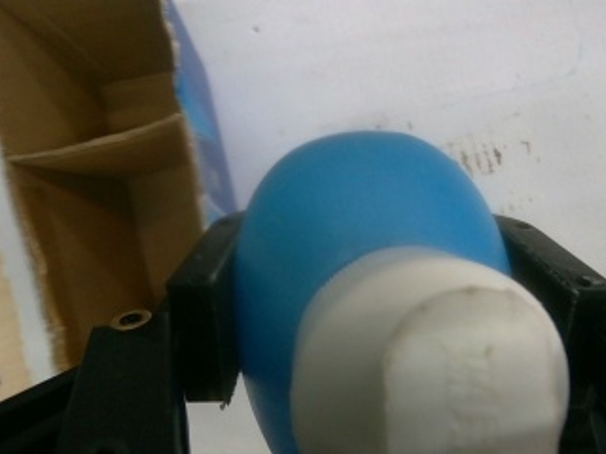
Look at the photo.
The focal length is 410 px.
Q1. What's the as-the-crow-flies distance from the spot at <127, 104> to the spot at <552, 101>? In inches, please. Roughly is fine. Answer in JSON.
A1. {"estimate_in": 16}

Q2. Find the white cap and give the pixel. Answer in JSON.
A2. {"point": [428, 364]}

